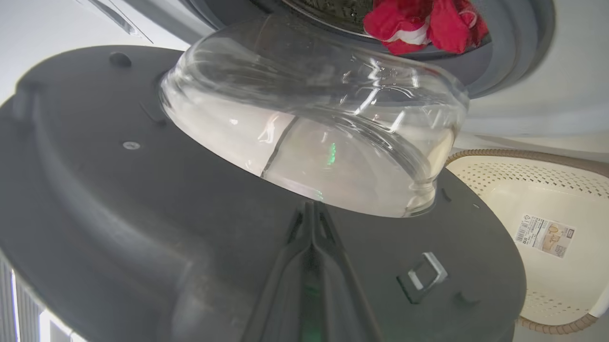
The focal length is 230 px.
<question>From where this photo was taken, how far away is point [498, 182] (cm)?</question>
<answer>About 41.2cm</answer>
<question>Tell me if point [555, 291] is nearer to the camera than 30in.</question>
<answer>Yes</answer>
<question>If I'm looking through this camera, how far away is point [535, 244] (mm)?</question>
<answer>About 435mm</answer>
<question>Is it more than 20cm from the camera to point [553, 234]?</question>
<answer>Yes</answer>
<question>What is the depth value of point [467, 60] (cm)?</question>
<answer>About 28.4cm</answer>
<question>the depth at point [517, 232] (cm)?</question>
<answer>About 42.8cm</answer>
